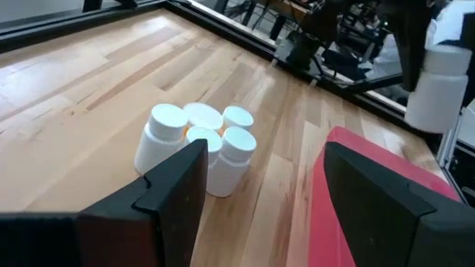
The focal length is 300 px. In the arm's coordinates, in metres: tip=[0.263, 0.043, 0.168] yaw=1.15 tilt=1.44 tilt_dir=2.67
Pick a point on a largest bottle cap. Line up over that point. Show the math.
Largest bottle cap: pixel (167, 119)
Where the gripper would land: below the picture
Offset right in the picture ≈ -0.049 m
Offset up in the picture ≈ 0.150 m
Picture right, in the arm's axes = (cos(yaw), sin(yaw)) = (cos(1.15), sin(1.15)) = (0.408, 0.913)
Picture up, in the arm's axes = (-sin(yaw), cos(yaw)) = (-0.913, 0.408)
Move = offset right · picture right + offset up · picture up = -0.049 · (0.408, 0.913) + 0.150 · (-0.913, 0.408) = (-0.157, 0.016) m
Target = tip + move = (0.263, 0.043) + (-0.157, 0.016) = (0.106, 0.059) m
Distance to move = √((-0.157)² + 0.016²) = 0.158 m
Lined up before moving (within 0.02 m)? 0.158 ≥ 0.02, so no
